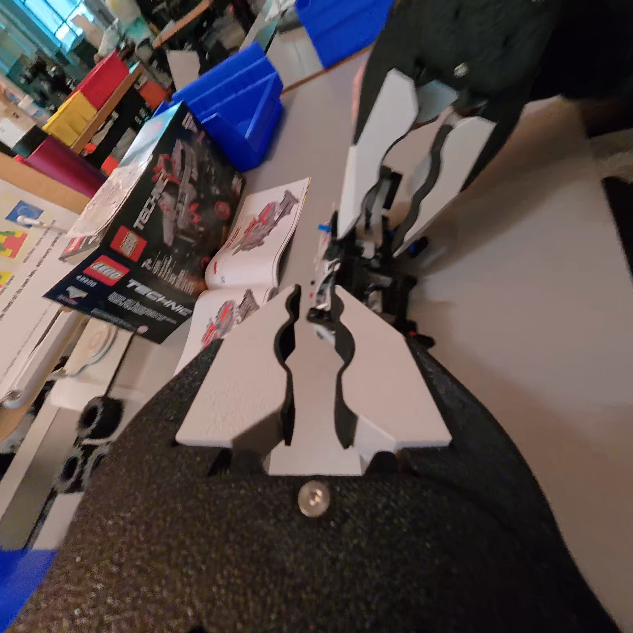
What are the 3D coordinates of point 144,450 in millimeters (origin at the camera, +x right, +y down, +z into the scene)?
(-40, 31, 62)

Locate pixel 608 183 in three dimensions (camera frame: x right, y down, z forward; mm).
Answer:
(245, -112, 223)

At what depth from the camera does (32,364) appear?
30.2 cm

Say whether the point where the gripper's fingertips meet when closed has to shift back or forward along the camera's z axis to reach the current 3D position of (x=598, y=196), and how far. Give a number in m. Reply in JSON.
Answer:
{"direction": "forward", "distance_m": 0.062}

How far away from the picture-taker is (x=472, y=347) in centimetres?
20.9

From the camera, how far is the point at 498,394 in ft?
0.620

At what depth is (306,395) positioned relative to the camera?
0.255m

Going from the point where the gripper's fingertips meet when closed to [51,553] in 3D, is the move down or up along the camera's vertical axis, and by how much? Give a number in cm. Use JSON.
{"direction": "down", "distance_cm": 28.1}

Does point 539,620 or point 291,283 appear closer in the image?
point 539,620

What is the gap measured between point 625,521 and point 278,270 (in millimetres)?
342

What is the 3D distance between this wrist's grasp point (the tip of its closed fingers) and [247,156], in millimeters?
434

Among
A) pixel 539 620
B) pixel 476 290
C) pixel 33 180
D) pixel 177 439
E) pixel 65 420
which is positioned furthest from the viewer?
pixel 65 420

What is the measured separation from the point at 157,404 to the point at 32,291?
1.310 ft

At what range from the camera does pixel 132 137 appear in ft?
11.389

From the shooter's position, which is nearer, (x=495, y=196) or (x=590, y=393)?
(x=590, y=393)

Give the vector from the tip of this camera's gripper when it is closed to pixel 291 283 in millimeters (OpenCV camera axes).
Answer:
(-30, -26, 174)

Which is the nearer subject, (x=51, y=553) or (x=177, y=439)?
(x=177, y=439)

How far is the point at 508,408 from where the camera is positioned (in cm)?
18.3

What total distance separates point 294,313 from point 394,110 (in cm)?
13.7

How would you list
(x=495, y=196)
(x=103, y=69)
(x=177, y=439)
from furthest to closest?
(x=103, y=69), (x=495, y=196), (x=177, y=439)

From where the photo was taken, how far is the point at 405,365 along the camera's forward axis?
8.5 cm

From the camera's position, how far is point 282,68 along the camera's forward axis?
25.80 inches

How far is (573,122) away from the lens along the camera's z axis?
251mm

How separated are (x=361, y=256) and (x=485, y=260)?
0.116 meters

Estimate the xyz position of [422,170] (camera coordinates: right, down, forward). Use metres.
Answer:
(0.084, -0.115, 0.211)

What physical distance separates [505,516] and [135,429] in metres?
0.083

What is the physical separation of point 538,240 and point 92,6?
5441mm
